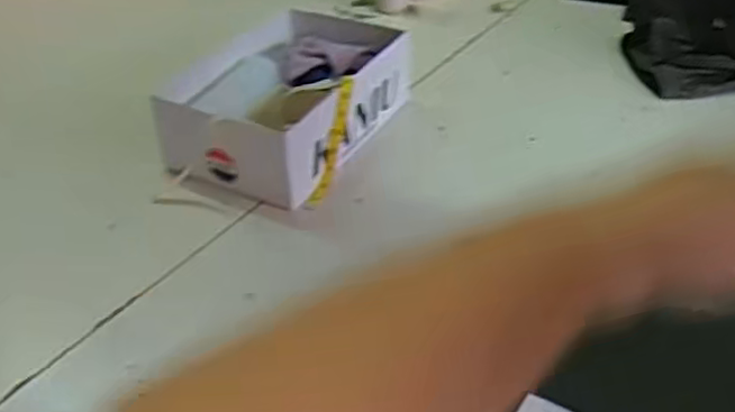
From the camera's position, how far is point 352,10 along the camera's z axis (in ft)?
5.397

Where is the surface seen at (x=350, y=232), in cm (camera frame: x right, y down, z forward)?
(-2.2, 3.5, 95.4)

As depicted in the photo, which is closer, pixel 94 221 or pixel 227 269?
pixel 227 269

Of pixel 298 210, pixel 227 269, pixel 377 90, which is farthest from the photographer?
pixel 377 90

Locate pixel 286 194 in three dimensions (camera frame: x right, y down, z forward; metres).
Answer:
(-0.110, -0.015, 1.004)

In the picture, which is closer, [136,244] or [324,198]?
[324,198]

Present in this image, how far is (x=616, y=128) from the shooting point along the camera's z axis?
1.097 m

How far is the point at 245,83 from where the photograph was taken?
46.74 inches

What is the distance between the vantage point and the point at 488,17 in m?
1.623

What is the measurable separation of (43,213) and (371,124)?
524mm

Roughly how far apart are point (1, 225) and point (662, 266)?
1020mm

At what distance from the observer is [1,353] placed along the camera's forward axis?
98.5 cm

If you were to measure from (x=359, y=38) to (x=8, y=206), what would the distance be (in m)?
0.605

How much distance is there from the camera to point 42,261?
1109 millimetres

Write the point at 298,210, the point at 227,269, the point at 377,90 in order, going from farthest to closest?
the point at 377,90 > the point at 298,210 > the point at 227,269

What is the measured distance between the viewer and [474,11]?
161.5 centimetres

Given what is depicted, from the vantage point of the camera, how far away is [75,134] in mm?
1233

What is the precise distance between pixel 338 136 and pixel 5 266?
0.510 m

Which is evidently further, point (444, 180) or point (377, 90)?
point (377, 90)

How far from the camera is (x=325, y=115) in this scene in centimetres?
100.1

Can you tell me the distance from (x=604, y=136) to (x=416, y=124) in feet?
0.918

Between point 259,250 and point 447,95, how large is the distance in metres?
0.454

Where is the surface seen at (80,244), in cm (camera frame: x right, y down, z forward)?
(-45.7, 6.1, 117.5)
